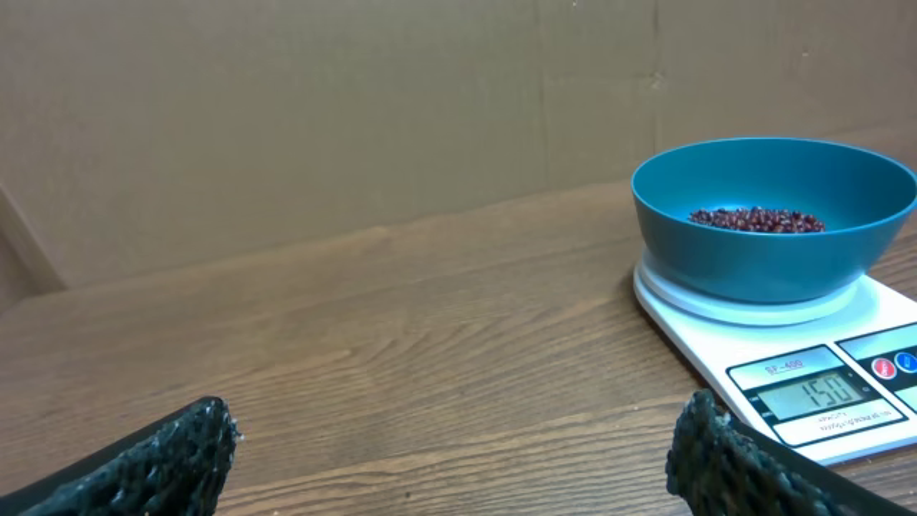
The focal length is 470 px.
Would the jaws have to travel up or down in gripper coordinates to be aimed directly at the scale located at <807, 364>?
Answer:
down
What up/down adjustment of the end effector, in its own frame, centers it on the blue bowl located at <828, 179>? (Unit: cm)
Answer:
2.6 centimetres down
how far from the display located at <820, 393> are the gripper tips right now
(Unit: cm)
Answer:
27.0 centimetres
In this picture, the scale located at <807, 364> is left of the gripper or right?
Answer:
right
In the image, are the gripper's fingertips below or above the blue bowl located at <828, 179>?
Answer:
below
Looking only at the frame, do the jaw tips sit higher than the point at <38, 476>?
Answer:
yes
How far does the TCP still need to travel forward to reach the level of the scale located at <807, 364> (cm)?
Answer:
15.2 centimetres
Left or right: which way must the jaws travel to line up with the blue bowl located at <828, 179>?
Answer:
right
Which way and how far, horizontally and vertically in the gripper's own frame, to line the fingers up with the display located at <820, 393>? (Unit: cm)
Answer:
20.6 centimetres right, 11.2 centimetres down
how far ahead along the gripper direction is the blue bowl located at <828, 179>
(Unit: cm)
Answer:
26.8 centimetres
